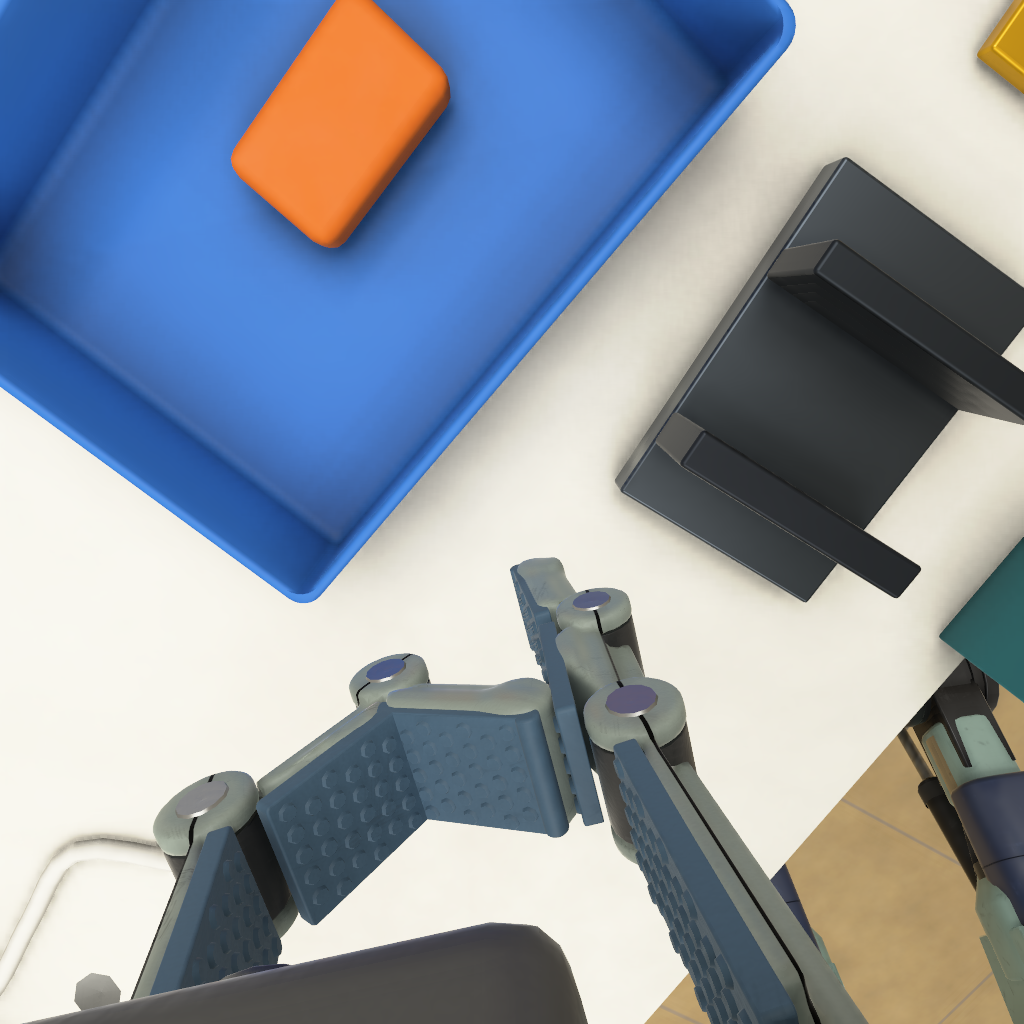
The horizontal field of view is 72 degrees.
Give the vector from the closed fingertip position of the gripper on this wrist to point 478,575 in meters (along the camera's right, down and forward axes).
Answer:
(-0.014, 0.003, 0.217)

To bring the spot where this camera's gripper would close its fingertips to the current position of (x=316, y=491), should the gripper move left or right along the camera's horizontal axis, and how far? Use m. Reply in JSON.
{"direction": "left", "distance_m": 0.098}

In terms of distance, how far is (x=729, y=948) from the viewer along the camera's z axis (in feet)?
0.224

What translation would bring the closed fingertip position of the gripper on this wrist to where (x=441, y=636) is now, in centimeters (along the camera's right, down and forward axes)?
(-3.6, 3.8, 22.7)

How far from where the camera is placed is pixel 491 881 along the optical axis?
44.6 cm

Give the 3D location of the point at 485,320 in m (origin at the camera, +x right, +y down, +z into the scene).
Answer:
(-0.013, -0.094, 0.342)

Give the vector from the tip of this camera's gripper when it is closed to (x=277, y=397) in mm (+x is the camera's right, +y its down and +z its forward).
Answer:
(-114, -90, 182)

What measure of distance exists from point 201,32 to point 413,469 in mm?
215

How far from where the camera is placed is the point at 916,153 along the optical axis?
328 mm

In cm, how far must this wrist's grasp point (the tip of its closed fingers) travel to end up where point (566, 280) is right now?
19.6

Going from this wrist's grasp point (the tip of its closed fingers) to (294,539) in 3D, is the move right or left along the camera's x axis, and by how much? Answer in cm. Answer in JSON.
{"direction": "left", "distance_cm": 10.3}

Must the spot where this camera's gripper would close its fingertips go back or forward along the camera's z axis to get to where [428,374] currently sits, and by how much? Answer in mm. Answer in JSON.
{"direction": "forward", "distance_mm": 180}

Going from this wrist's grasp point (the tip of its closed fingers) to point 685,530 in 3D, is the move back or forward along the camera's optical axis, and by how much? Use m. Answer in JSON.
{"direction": "forward", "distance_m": 0.188}

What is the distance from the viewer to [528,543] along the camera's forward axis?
14.99 inches

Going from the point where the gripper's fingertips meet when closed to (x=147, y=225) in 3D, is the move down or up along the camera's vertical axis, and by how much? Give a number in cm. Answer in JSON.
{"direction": "up", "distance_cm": 16.7}

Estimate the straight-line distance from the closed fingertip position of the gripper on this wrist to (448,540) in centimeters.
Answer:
21.3

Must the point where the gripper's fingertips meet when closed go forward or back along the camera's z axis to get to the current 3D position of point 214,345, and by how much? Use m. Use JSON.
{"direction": "forward", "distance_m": 0.174}

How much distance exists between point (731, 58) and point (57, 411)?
0.317 metres

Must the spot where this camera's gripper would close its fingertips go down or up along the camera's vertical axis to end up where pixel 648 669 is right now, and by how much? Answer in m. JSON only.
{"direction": "down", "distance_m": 0.059}

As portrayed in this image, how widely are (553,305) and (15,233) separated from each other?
0.259m
